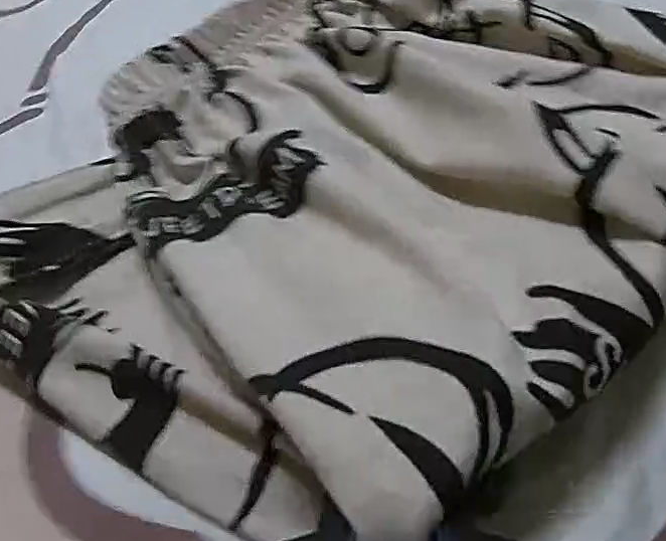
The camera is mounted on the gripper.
Let me know the depth of the spot at pixel column 279, row 107. -> In camera coordinates, the spot at pixel column 279, row 107 has a depth of 178 millimeters.
The spot at pixel column 579, row 154 further away than the spot at pixel column 464, row 370? -> yes
Tell me the distance between the spot at pixel column 279, row 107 and the spot at pixel column 293, row 17. -> Going straight from the spot at pixel column 279, row 107 to the spot at pixel column 293, row 17 covers 50 millimeters.
